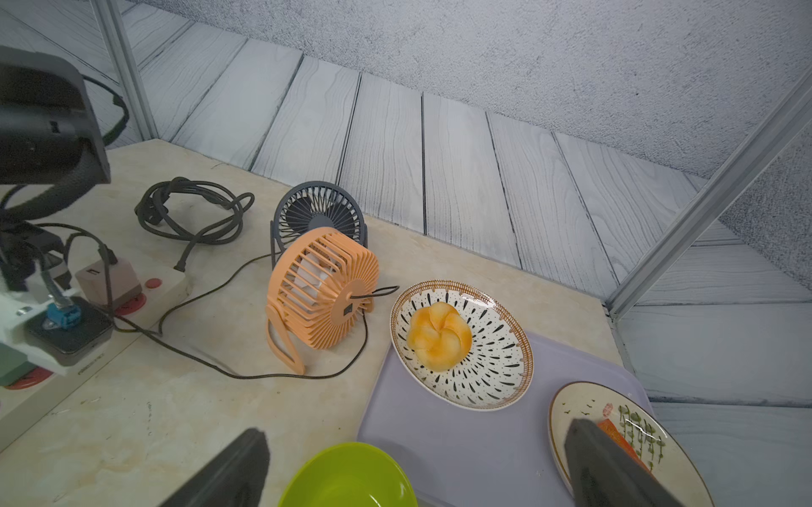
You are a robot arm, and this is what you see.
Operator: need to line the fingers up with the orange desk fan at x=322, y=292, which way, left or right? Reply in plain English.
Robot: I'm going with left.
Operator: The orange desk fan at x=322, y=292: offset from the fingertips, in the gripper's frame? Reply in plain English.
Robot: Move the gripper 0.083 m to the left, 0.059 m down and 0.186 m forward.
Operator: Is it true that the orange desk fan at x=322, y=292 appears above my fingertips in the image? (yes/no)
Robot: Yes.
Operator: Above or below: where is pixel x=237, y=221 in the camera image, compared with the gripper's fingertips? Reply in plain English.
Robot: Pixel x=237, y=221 appears above the gripper's fingertips in the camera image.
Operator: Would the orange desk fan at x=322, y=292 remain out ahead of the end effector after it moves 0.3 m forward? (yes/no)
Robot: No.
